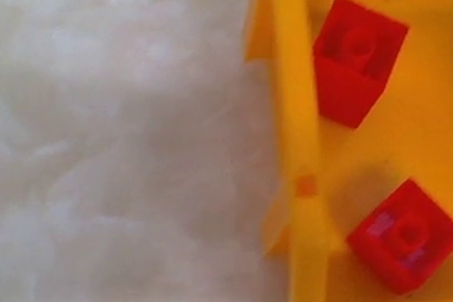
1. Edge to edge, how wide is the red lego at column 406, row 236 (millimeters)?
Roughly 36 millimeters.
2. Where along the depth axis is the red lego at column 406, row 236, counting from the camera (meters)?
It's about 0.227 meters away.
